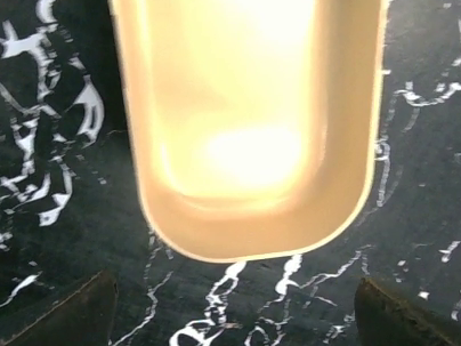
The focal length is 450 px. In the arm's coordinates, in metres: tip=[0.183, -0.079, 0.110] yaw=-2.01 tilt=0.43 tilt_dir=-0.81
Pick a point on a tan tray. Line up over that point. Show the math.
Tan tray: pixel (252, 46)
Where the gripper would land: (206, 182)
Offset right in the image ≈ 0.023 m
Offset up in the image ≈ 0.065 m
Image right, in the arm's axes = (cos(yaw), sin(yaw)) = (cos(-2.01), sin(-2.01)) = (-0.425, -0.905)
Image up, in the arm's axes = (-sin(yaw), cos(yaw)) = (0.905, -0.425)
Move = offset right × image right + offset up × image up = 0.023 × (-0.425, -0.905) + 0.065 × (0.905, -0.425) = (0.049, -0.048) m
New position = tip + move = (0.183, -0.079) + (0.049, -0.048) = (0.232, -0.127) m
Distance to move = √(0.049² + (-0.048)²) = 0.069 m
Lined up to begin with (within 0.02 m)? 0.069 ≥ 0.02, so no
